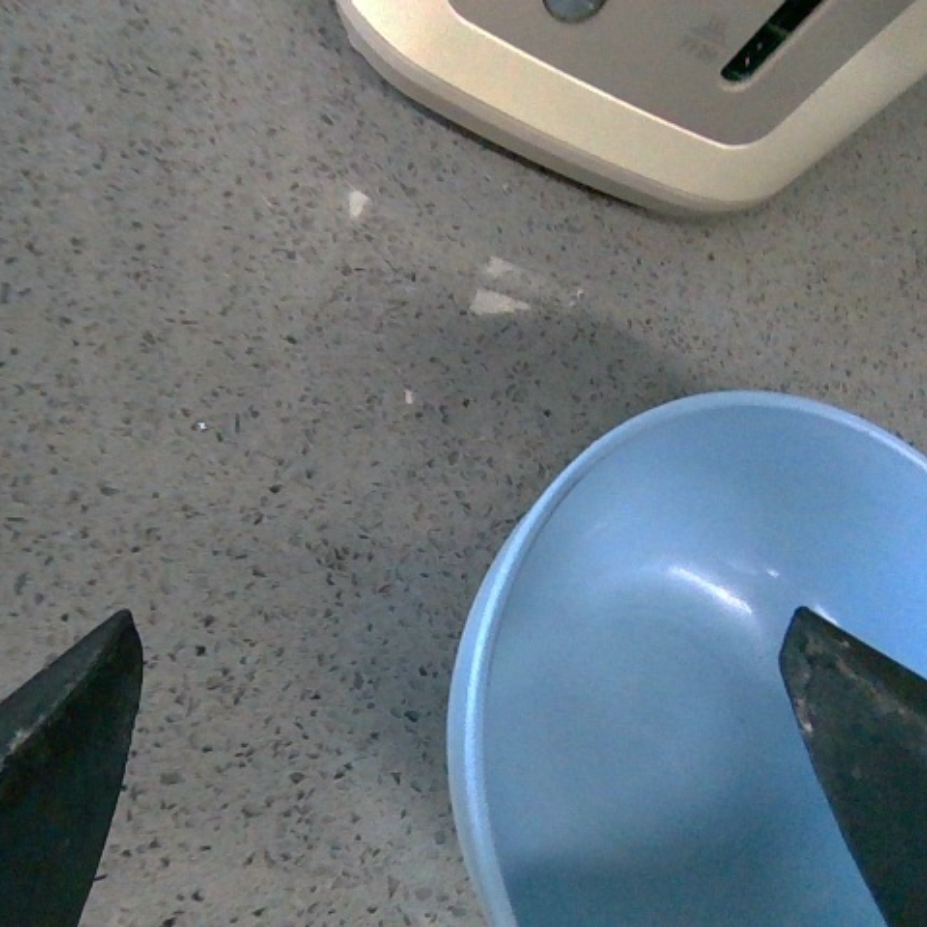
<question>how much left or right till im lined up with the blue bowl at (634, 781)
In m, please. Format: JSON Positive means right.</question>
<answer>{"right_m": 0.05}</answer>
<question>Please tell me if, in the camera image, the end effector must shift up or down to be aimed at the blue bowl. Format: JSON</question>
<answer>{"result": "down"}</answer>
